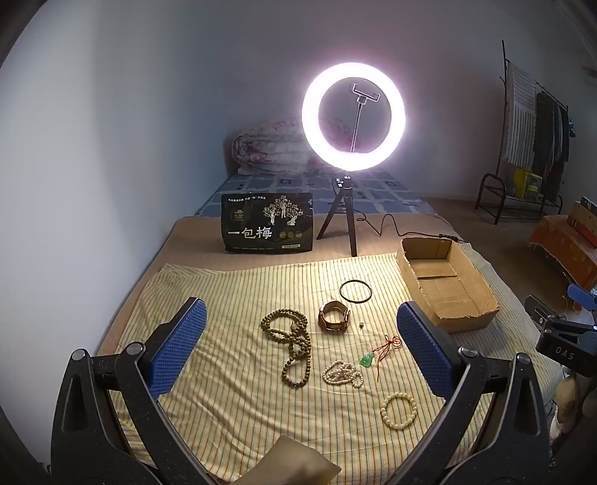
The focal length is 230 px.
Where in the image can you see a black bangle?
[356,291]

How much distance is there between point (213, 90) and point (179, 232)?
77.9cm

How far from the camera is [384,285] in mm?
478

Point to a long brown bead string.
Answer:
(291, 347)

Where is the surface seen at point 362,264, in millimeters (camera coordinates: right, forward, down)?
(156, 548, 73)

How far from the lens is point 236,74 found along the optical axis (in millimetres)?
1286

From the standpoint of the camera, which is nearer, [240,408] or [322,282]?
[240,408]

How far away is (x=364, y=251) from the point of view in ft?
1.987

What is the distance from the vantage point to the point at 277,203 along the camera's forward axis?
576mm

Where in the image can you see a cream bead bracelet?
[398,411]

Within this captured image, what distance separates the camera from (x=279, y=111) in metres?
1.495

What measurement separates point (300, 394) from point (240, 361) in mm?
113

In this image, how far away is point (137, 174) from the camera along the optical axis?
1.602 ft

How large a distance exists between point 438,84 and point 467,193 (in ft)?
3.715

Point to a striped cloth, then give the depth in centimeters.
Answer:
(231, 298), 45.1 centimeters

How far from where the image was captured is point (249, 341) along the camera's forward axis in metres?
0.362

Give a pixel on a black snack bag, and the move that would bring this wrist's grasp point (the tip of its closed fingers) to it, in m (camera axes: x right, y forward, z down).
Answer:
(267, 223), offset (-0.079, 0.448, -0.064)

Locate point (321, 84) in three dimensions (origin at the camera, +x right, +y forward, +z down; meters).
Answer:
(0.046, 0.397, -0.309)

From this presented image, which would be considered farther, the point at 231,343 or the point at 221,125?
the point at 221,125

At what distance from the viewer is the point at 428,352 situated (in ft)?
0.235

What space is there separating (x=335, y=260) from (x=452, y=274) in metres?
0.308

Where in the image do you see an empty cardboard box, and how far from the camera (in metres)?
(446, 283), 0.461 metres

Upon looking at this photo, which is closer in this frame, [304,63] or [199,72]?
[199,72]
